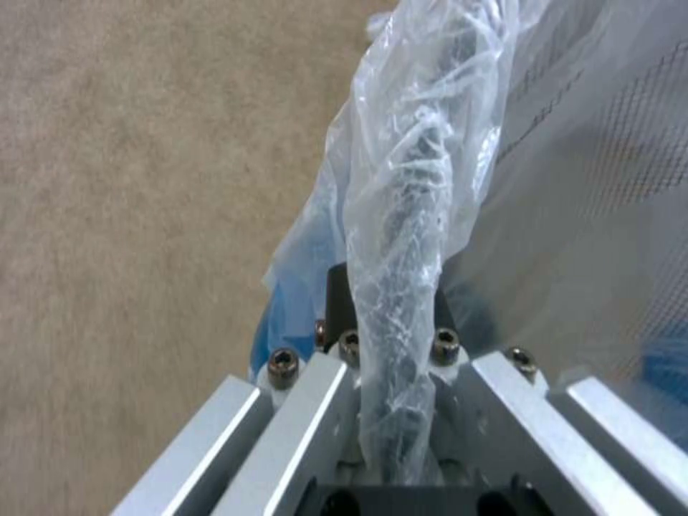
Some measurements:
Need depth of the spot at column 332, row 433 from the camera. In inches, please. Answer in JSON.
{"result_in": 3.3}
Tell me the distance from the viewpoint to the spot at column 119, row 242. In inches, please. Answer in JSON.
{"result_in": 17.8}
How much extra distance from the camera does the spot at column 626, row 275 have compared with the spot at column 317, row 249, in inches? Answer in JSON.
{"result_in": 1.2}
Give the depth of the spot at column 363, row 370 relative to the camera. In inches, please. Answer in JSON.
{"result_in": 3.9}
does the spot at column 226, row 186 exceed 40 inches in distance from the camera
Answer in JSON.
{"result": false}
